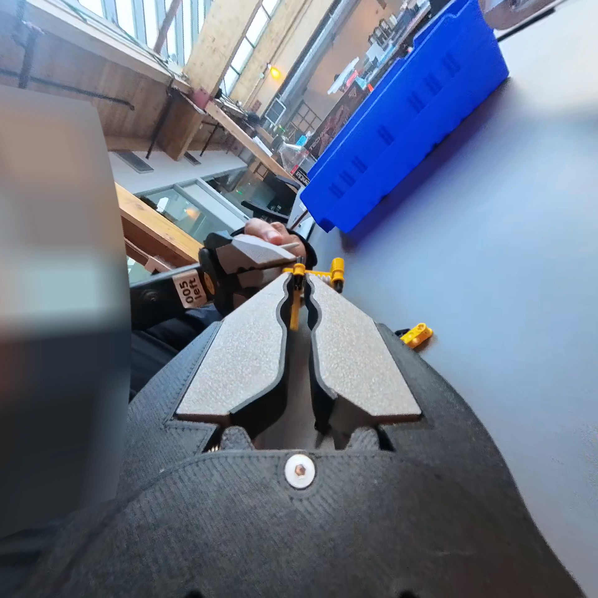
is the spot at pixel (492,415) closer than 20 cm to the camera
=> Yes.
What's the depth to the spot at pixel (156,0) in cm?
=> 366.6 cm.
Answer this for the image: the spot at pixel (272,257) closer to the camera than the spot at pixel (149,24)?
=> Yes.
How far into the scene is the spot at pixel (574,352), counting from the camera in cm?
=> 10.5 cm.
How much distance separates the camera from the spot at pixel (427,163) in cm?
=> 33.9 cm.
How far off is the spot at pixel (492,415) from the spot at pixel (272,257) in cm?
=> 14.4 cm.
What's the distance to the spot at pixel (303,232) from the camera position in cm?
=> 66.8 cm.
